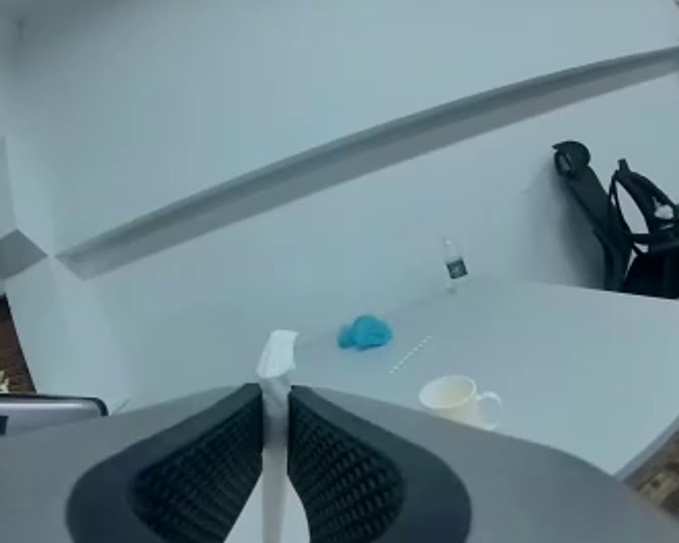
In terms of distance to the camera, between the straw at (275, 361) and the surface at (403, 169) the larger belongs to the surface at (403, 169).
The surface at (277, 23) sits 114.6 centimetres from the camera.
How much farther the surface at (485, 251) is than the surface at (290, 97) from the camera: 28.1 centimetres.
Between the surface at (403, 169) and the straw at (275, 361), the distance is 141.0 centimetres.
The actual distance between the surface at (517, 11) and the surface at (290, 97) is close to 138.1 centimetres.
